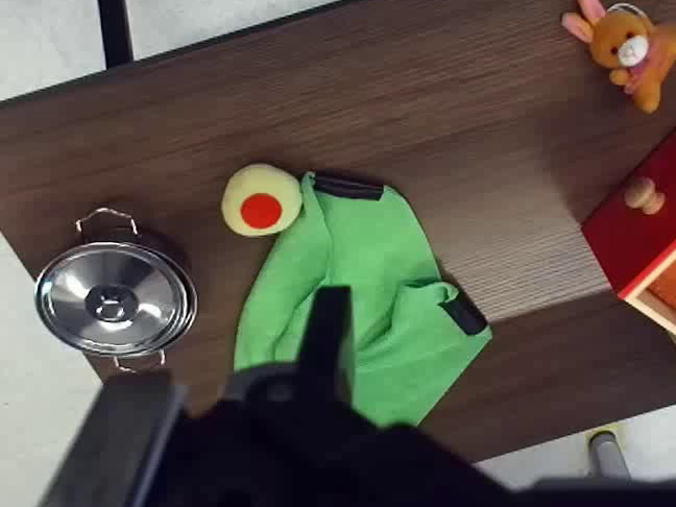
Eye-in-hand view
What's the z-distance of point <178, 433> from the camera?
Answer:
11.0 centimetres
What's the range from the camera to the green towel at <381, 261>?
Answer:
58.5 centimetres
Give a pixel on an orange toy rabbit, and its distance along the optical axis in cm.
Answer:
<640, 50>, 46.1 centimetres
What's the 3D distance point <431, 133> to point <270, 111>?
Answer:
11.1 centimetres
